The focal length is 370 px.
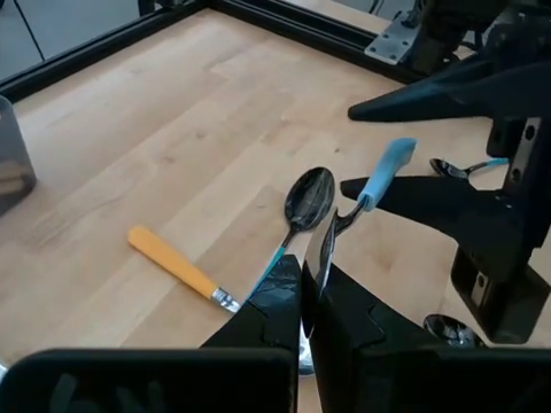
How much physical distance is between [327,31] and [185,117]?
29.4 cm

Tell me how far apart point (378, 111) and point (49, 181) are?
1.051ft

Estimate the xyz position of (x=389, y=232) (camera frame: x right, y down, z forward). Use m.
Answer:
(0.107, 0.024, 0.355)

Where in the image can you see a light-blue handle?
(389, 172)

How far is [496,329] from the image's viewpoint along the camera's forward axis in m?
0.178

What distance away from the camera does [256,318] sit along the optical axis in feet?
0.220

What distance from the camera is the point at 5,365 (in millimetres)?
235

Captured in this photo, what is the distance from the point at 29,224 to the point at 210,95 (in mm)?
253

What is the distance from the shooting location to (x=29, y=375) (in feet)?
0.112

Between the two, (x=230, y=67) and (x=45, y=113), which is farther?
(x=230, y=67)

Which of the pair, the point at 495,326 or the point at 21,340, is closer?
the point at 495,326

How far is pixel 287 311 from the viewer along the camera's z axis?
2.75 inches

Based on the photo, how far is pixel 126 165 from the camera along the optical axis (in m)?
0.369

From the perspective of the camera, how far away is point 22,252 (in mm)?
293

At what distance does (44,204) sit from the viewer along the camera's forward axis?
0.327 meters

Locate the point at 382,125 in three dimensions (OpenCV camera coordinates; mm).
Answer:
(131, -100, 464)

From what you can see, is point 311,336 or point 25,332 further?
point 25,332

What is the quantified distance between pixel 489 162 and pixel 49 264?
460 mm
